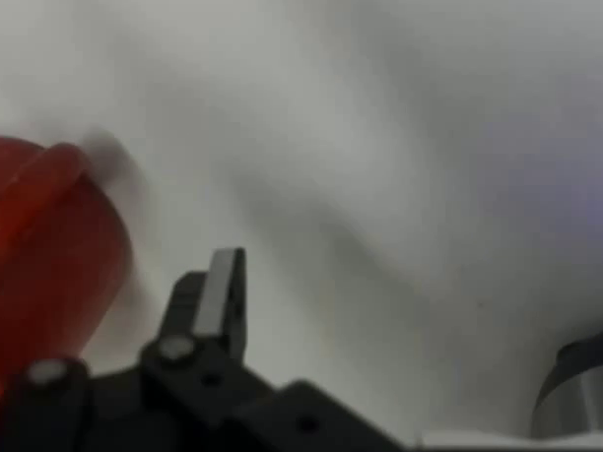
Query: Relative to the camera, is point (353, 8) farther off than point (356, 233)?
1. No 2. Yes
Result: 1.
Query: In this picture, how far from the camera is point (41, 355)?
1. 0.376 meters 2. 0.210 meters
Result: 2.
Query: From where this photo was taken, how far away is point (457, 235)?
1. 0.218 meters 2. 0.120 meters
Result: 1.
Query: So which is further, point (294, 427) or point (391, 155)?
1. point (294, 427) 2. point (391, 155)
Result: 2.
